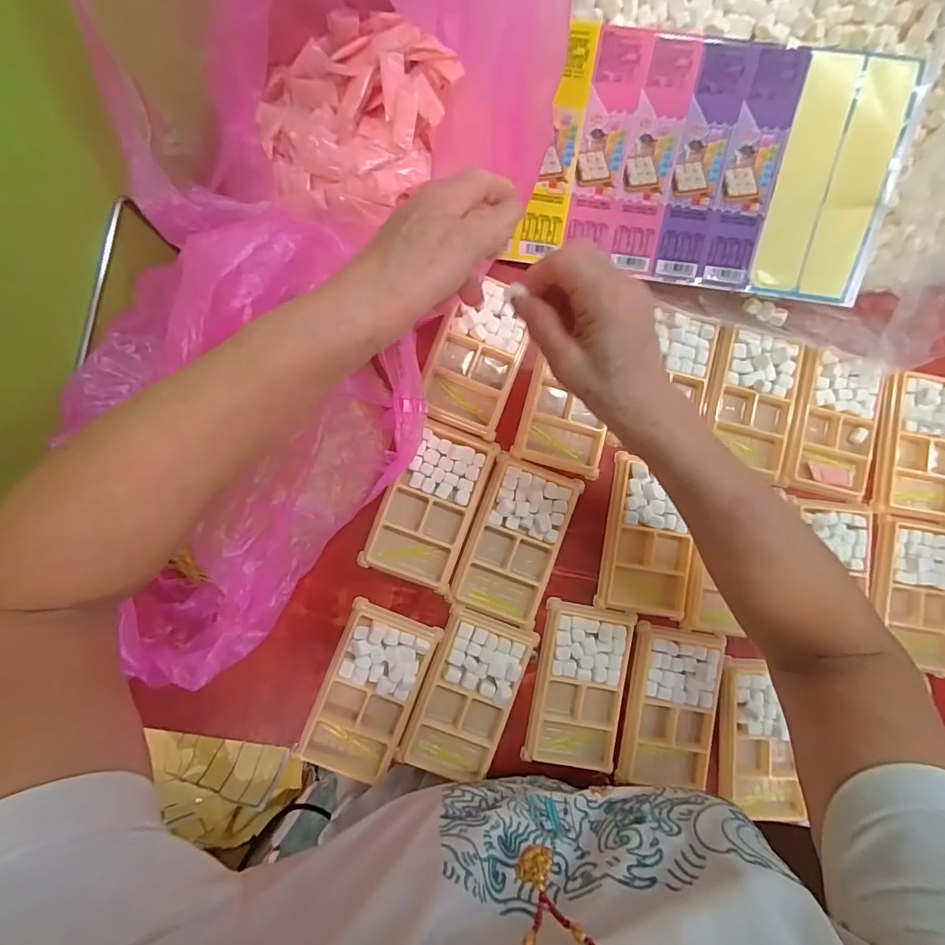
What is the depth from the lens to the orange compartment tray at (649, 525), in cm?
42.0
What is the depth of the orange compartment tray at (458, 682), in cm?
40.8
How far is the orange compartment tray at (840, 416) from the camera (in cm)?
44.0
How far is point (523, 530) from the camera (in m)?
0.41
